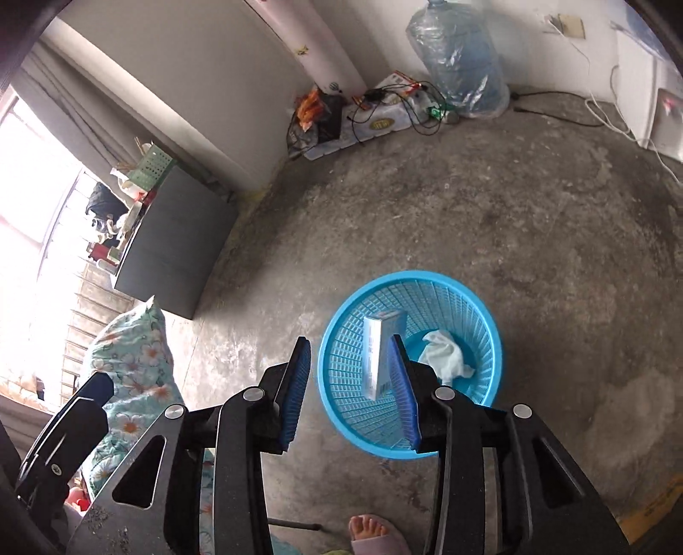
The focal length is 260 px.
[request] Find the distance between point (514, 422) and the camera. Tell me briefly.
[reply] Maybe 5.8 cm.
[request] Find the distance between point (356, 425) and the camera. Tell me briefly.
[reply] Maybe 33.3 cm.
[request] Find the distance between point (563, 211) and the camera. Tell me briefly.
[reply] Maybe 45.1 cm.
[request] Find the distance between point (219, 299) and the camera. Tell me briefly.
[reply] Maybe 95.4 cm.
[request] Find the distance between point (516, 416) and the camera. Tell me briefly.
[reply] Maybe 6.0 cm.
